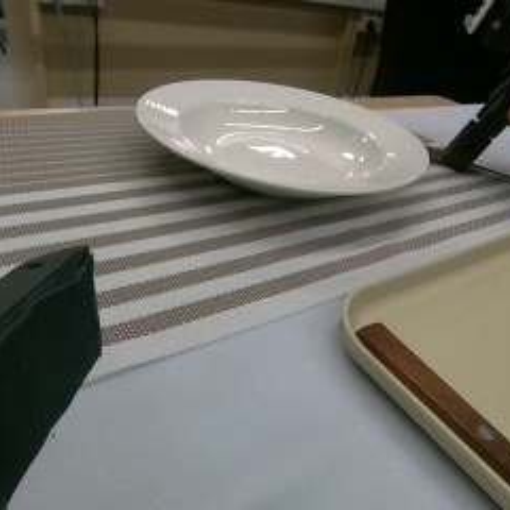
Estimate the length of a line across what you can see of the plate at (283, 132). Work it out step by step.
Actual size ≈ 19.9 cm
Opposite edges: (138, 116), (427, 164)
Size in pixels = √((427 - 138)² + (164 - 116)²) = 293 px
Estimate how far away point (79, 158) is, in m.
0.319
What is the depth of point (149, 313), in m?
0.204
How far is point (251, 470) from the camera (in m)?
0.153
